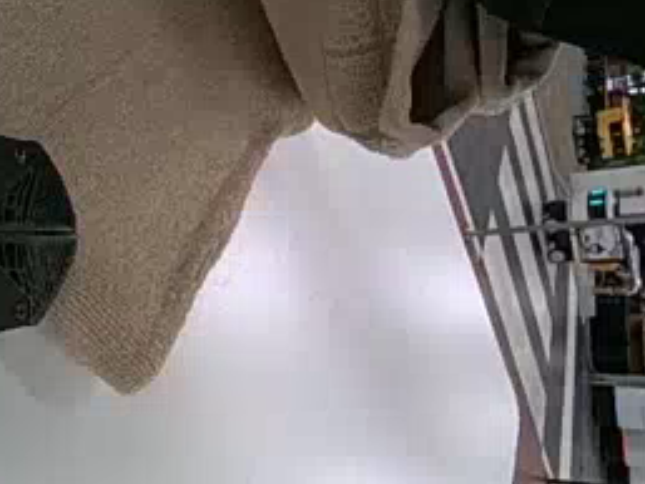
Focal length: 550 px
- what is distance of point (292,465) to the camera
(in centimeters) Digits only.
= 34.5
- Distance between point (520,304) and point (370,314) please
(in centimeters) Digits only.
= 477.9
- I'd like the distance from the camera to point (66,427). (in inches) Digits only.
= 8.3
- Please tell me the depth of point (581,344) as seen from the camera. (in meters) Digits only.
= 7.904
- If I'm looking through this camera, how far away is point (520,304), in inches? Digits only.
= 193.8
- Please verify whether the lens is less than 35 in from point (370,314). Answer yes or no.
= yes
